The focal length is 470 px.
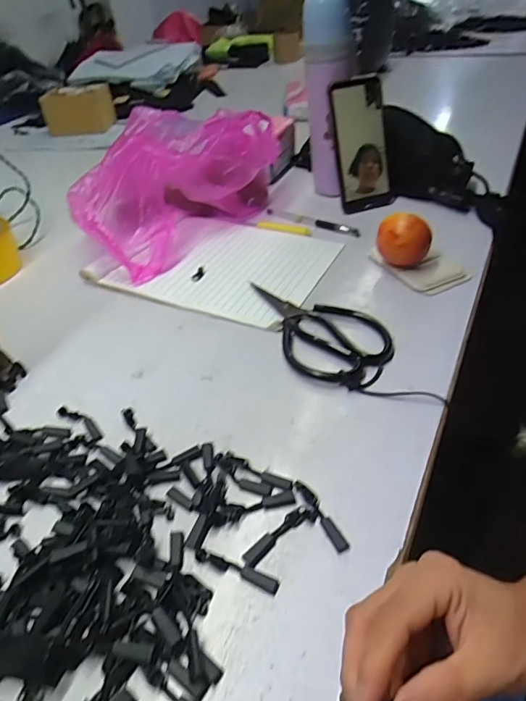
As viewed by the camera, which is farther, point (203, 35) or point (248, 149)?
point (203, 35)

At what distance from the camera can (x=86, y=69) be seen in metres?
1.239

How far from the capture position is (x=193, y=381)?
17.16 inches

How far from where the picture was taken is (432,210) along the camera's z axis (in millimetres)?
639

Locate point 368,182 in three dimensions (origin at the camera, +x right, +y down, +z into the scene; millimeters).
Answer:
(153, -244, 678)

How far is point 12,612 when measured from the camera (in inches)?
11.29

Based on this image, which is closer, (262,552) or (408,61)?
(262,552)

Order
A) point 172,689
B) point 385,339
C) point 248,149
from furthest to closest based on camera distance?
1. point 248,149
2. point 385,339
3. point 172,689

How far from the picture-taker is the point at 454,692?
19.8cm

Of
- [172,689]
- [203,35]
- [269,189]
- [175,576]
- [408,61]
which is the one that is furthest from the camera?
[203,35]

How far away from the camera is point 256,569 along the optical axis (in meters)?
0.299

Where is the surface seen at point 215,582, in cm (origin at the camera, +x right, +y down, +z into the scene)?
(-3.0, 14.7, 29.6)

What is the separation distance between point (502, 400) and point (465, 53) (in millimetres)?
1150

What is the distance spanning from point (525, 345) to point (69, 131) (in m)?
1.573

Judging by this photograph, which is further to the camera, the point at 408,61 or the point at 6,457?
the point at 408,61

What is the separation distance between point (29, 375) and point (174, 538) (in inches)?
9.73

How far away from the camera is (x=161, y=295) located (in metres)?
0.534

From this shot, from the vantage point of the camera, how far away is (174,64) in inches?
46.19

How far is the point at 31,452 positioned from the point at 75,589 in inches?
5.10

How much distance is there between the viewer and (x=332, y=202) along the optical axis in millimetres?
655

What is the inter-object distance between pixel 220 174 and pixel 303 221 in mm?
129

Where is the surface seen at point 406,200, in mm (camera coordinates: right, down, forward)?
(205, -216, 670)

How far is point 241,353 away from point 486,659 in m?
0.315
